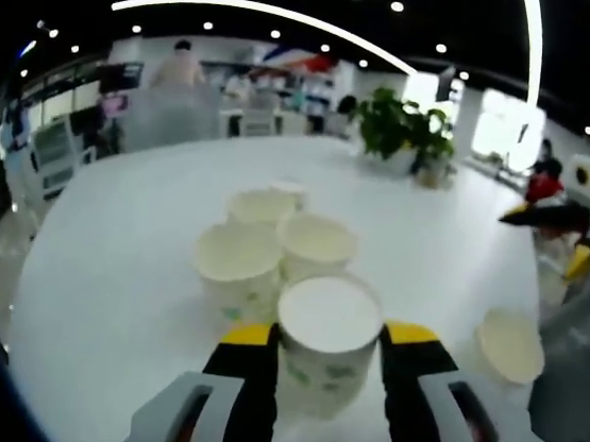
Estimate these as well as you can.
Find the depth of pixel (x=383, y=143). Answer in inches. Reply in plain English.
26.7 inches from the camera.
Roughly how far is pixel (x=318, y=282) from pixel (x=154, y=225) in the actual scene? Answer in inches. Reply in plain English.
The distance is about 12.5 inches.
How far does the camera sit from pixel (x=297, y=289)? Answer in inches. Reply in plain English.
Roughly 4.6 inches from the viewpoint.
Estimate depth: pixel (x=154, y=225). Answer in inches. Reply in plain English.
12.6 inches, roughly.
does pixel (x=461, y=305) sit closer to the lens than pixel (x=336, y=317) does
Answer yes or no.
No
Length of the straight line joining pixel (x=297, y=289) and pixel (x=496, y=265)? Answer in inches. Reply in plain English.
It comes to 17.2 inches.
What distance separates pixel (x=318, y=282) from the camera? Answer in inches. Reply in plain English.
4.7 inches, roughly.
Tell me how far into the scene pixel (x=496, y=265) sits, measured from the camera. Answer in inches. Reply in plain English.
I'd say 12.0 inches.
